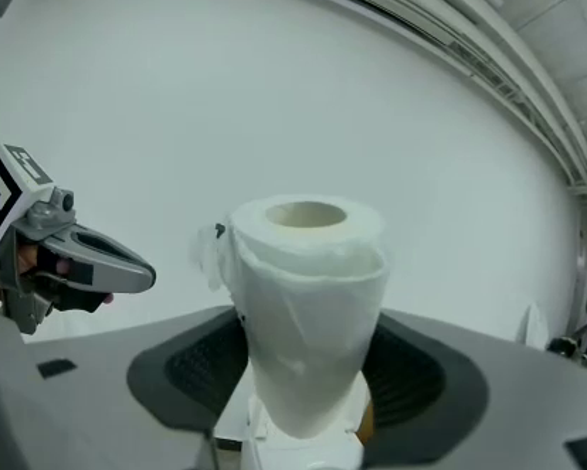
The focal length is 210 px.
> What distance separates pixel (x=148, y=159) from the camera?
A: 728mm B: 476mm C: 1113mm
A
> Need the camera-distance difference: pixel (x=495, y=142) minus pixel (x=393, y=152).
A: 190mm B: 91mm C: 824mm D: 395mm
A
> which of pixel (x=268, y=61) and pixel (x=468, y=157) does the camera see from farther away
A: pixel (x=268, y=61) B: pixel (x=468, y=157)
B
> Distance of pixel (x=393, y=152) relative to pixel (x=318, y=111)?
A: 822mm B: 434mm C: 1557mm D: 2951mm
B
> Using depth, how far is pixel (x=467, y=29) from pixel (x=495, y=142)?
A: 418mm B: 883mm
B
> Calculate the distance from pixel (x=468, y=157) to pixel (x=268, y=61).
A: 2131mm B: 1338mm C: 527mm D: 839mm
B
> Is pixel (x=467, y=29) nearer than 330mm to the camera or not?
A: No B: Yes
A
